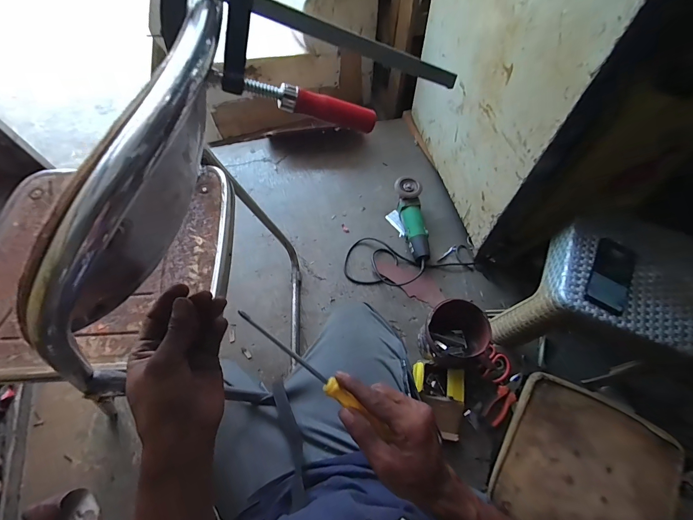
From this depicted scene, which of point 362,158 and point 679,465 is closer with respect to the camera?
point 679,465

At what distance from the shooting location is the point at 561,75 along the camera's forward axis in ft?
1.792

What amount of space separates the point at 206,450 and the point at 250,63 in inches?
49.56

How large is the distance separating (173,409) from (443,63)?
994 millimetres

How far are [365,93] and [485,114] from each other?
0.773m

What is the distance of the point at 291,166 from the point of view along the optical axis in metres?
1.150

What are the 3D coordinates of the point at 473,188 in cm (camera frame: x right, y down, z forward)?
(34.3, -19.2, 90.0)

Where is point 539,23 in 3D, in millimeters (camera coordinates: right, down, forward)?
(325, -398, 569)

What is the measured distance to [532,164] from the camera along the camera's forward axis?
659mm

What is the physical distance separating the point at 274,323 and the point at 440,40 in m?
0.879

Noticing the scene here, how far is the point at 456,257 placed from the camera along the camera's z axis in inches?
39.50

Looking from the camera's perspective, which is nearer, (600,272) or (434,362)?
(600,272)

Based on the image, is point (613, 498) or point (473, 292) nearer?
point (613, 498)

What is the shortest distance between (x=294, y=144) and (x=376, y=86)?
0.481 m

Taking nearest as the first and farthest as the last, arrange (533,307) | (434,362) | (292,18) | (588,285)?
(292,18) → (588,285) → (533,307) → (434,362)

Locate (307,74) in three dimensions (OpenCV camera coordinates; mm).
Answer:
(-149, -700, 1272)

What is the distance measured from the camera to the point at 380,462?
0.992 feet

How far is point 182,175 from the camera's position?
28.9 centimetres

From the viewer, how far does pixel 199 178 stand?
60.0cm

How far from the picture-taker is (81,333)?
1.549 feet

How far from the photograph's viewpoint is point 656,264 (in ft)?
2.268

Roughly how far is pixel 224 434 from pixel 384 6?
1.422 meters

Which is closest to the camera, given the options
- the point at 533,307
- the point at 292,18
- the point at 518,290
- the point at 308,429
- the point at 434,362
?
the point at 292,18
